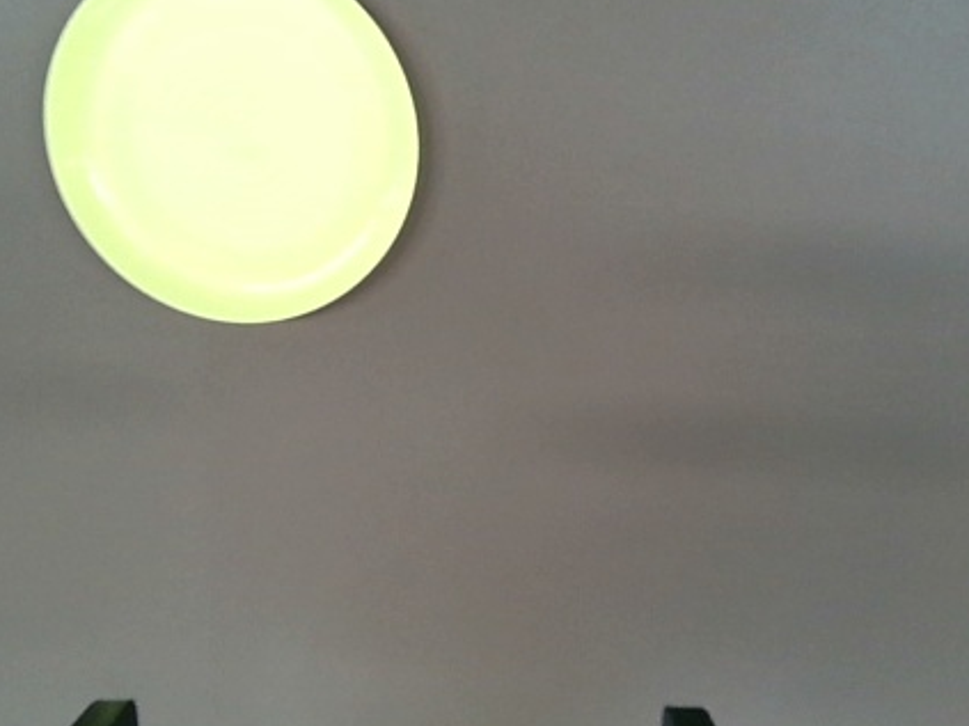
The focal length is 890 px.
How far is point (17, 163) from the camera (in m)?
0.462
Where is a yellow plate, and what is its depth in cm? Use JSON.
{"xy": [230, 115], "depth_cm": 45.4}
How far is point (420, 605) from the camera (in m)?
0.571
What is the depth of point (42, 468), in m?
0.529
